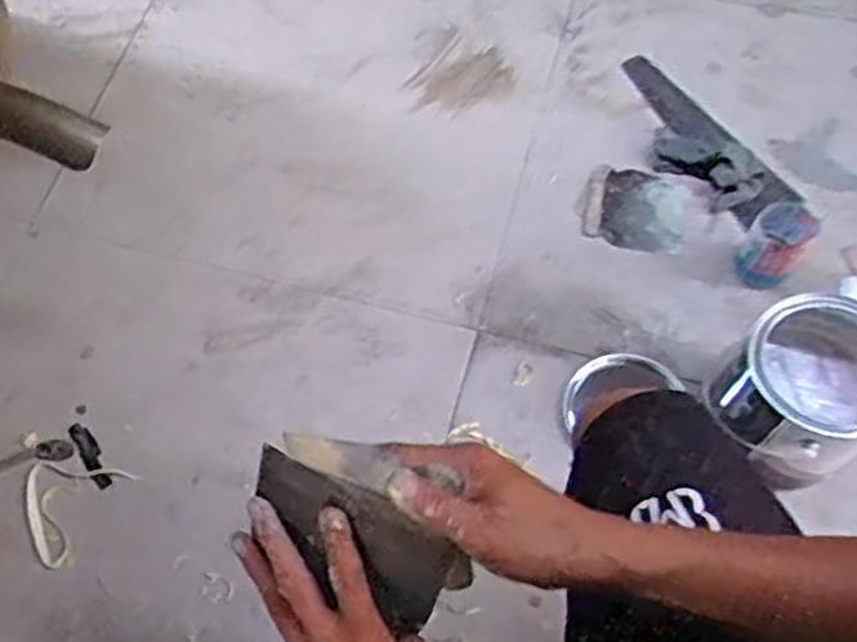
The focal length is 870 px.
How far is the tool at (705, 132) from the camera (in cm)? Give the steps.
Opposite edges: (623, 62), (780, 202)
True size across the view ≈ 26.2 cm
Size in the image = sqrt((780 - 623)^2 + (202 - 62)^2) = 210 px
Depth = focal length * true size / size in the image = 870 * 26.2 / 210 = 108.5 cm
